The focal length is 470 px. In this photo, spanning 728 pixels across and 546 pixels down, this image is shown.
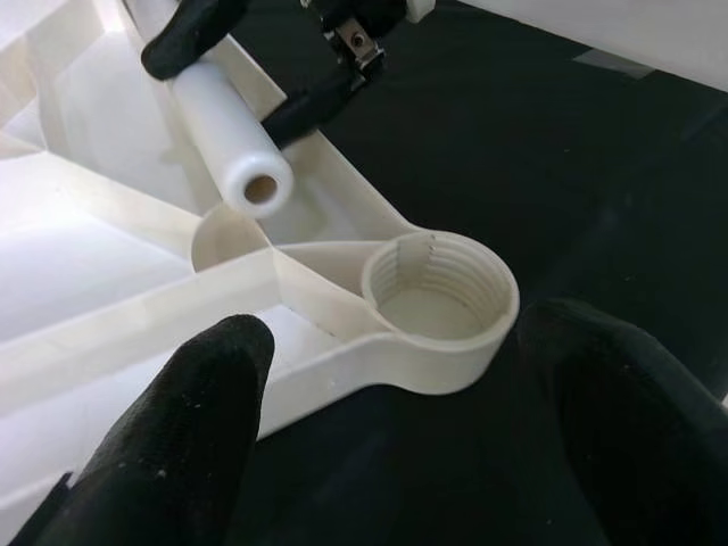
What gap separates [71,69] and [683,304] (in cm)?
43.4

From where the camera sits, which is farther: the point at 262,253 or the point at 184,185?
the point at 184,185

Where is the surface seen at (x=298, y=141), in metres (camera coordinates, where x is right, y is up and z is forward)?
(-0.038, 0.072, 0.254)

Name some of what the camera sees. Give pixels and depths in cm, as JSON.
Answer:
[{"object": "round socket", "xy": [439, 307], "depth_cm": 19.6}]

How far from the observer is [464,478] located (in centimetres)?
17.5

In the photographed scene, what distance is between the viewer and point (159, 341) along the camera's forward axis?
0.188 metres

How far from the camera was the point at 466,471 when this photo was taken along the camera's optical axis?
0.579ft

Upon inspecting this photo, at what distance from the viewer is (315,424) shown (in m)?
0.185

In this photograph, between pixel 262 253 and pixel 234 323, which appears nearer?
pixel 234 323

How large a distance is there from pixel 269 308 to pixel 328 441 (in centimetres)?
6.2

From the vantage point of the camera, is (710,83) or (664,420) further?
(710,83)

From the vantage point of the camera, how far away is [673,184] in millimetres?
281

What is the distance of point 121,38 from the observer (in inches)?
15.08

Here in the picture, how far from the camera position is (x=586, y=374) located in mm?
77

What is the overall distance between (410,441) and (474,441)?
0.026 metres

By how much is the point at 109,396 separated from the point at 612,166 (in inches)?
11.82

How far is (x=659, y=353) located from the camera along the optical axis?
0.069 metres

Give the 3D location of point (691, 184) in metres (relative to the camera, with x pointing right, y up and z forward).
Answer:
(0.198, 0.054, 0.282)
